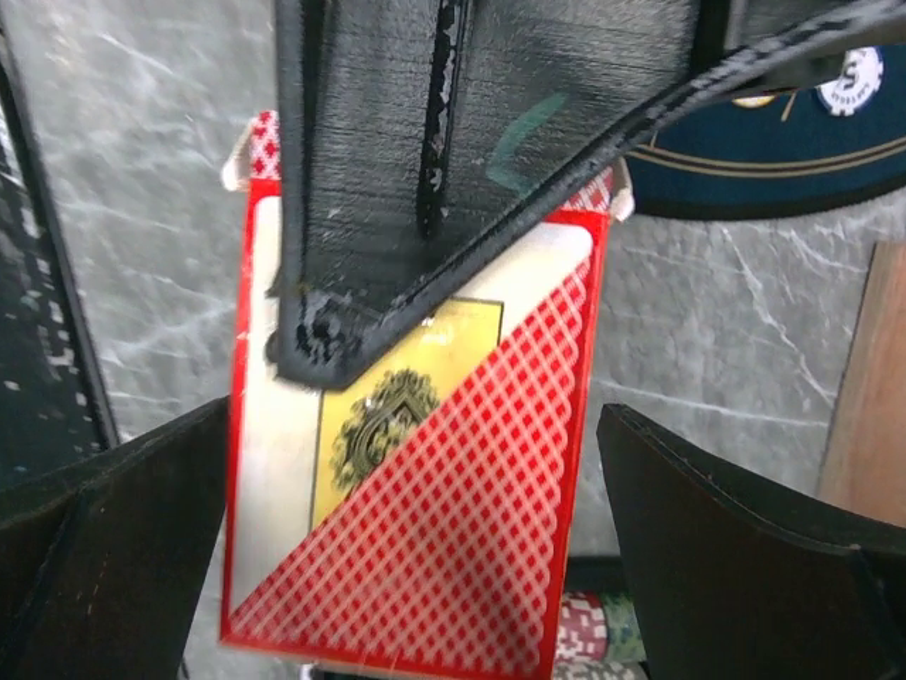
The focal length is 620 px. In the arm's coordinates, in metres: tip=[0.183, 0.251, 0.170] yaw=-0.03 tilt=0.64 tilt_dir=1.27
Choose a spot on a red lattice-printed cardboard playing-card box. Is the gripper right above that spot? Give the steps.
Red lattice-printed cardboard playing-card box: at (401, 475)
Going straight down, the gripper lands at: (416, 414)
Offset right in the image ≈ -0.008 m
Offset up in the image ≈ 0.003 m
Image right, in the arm's axes = (cos(yaw), sin(yaw)) = (cos(-0.03), sin(-0.03)) = (1.000, -0.030)
Image up, in the arm's axes = (-sin(yaw), cos(yaw)) = (0.030, 1.000)
Move = offset right × image right + offset up × image up = -0.008 × (1.000, -0.030) + 0.003 × (0.030, 1.000) = (-0.008, 0.003) m
Target = tip + move = (0.183, 0.251) + (-0.008, 0.003) = (0.175, 0.254) m
Length of the move = √((-0.008)² + 0.003²) = 0.009 m
Lined up (within 0.02 m)? 0.009 < 0.02, so yes
